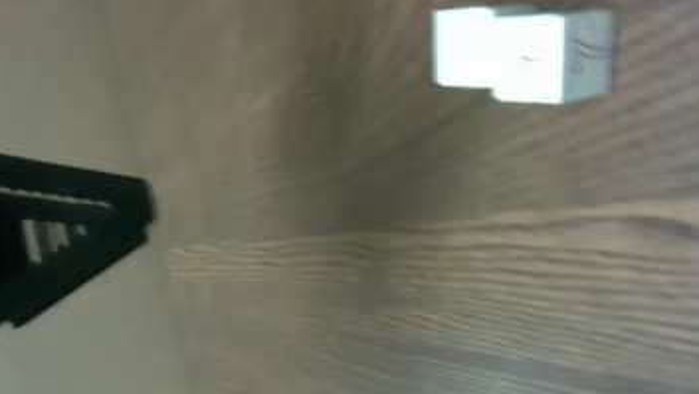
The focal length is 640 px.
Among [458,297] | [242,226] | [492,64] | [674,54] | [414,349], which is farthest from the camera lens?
[242,226]

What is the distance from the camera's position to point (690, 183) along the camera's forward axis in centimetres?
23.9

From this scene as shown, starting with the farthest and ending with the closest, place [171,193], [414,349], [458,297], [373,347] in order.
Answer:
[171,193] > [373,347] > [414,349] > [458,297]

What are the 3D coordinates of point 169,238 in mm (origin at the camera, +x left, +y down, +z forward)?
(228, 52, 790)

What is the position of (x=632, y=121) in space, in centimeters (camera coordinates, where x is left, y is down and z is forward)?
(-10.3, -2.7, 25.2)

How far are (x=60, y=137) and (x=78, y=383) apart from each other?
32.1 centimetres

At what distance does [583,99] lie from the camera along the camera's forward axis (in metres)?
0.268

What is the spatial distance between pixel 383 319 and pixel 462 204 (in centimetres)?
11.5

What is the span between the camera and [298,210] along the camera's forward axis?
1.593 feet

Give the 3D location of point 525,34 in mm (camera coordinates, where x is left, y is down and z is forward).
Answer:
(-63, -58, 248)

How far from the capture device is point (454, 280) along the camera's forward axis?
351 mm

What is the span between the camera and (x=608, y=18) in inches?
9.82

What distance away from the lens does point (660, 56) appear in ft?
0.790

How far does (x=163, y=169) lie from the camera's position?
74.8cm

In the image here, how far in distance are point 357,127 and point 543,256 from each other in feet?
0.486

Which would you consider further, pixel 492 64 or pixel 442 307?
pixel 442 307

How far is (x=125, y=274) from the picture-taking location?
2.654 ft

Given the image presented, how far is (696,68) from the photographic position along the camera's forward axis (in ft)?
0.759

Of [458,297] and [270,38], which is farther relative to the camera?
[270,38]

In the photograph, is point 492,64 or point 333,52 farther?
point 333,52

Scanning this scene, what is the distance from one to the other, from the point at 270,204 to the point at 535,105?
28.0 cm

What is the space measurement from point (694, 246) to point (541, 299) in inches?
3.03

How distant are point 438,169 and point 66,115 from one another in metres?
0.643
